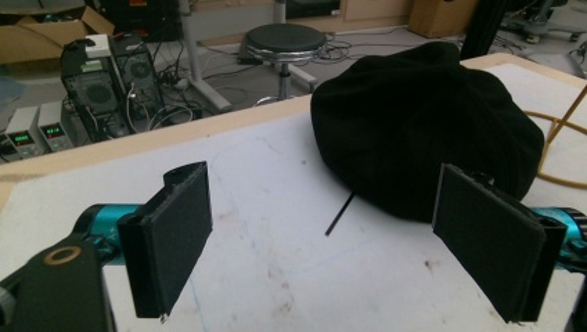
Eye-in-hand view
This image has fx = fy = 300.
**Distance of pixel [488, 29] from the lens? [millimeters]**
1225

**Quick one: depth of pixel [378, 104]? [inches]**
11.5

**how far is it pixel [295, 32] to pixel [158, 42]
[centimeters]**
168.0

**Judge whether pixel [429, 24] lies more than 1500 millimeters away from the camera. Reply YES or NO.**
YES

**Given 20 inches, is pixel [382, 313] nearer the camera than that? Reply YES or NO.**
YES

